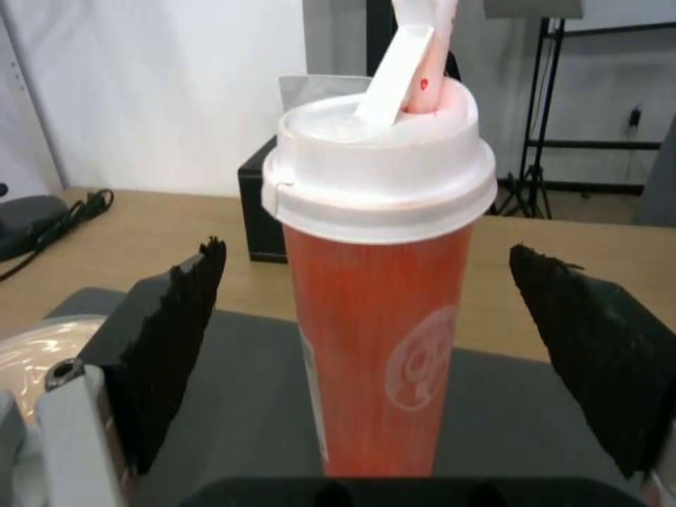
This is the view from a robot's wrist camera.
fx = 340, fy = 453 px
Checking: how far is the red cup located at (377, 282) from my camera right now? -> 11.4 cm
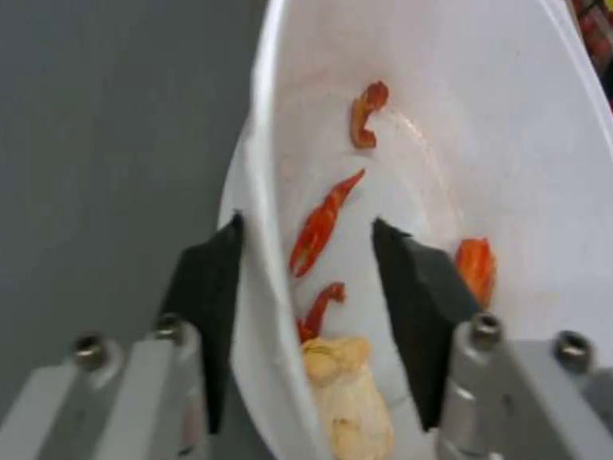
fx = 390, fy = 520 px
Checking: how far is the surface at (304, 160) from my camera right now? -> 22.8 cm
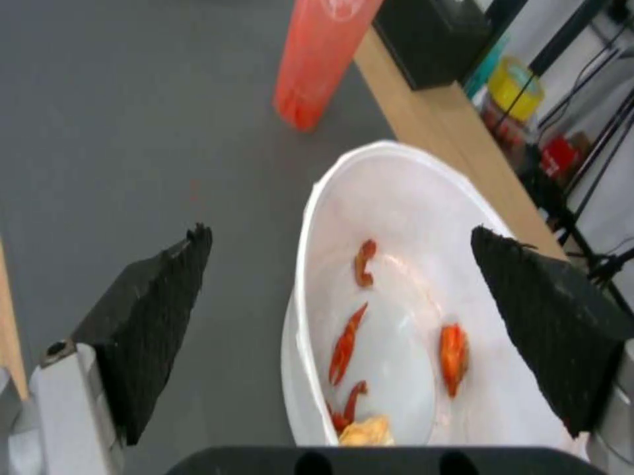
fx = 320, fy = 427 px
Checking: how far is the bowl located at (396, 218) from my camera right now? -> 30.7 cm
